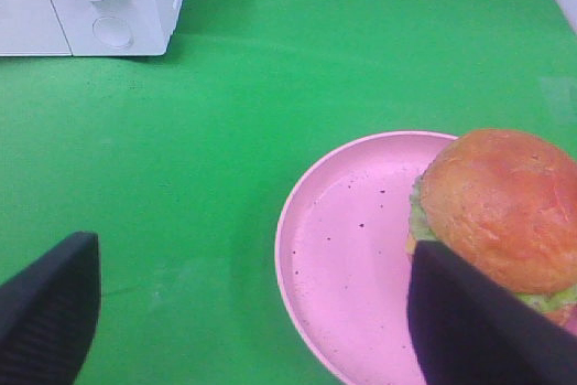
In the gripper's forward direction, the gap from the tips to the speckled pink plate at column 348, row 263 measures 0.224m.
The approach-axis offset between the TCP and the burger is 0.171m.
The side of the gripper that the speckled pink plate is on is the right.
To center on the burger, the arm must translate right.
